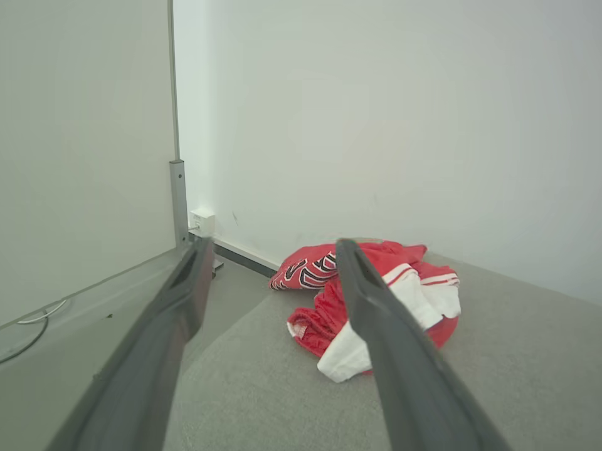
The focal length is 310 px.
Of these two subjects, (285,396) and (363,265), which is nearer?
(363,265)

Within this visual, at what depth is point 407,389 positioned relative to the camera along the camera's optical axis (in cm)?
6.3

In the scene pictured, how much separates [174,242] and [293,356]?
0.764m

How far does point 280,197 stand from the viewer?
919 millimetres

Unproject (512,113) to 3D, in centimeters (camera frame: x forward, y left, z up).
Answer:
(62.0, -40.0, 21.4)

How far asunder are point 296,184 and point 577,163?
0.592 metres

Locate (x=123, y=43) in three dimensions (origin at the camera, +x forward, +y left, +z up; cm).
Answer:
(68.7, 42.9, 44.5)

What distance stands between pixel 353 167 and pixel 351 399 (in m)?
0.605

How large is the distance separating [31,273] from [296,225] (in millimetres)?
692

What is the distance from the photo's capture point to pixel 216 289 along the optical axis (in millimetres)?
915

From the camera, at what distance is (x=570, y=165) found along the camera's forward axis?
0.599 meters

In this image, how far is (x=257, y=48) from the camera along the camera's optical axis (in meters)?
0.831

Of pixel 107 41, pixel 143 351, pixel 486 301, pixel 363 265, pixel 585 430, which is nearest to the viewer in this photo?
pixel 143 351

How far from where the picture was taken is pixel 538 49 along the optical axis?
0.579 metres

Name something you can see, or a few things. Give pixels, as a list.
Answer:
- garment (427, 275)

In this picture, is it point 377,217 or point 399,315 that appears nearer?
point 399,315

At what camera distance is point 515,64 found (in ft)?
1.970

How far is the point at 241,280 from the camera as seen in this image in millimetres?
978
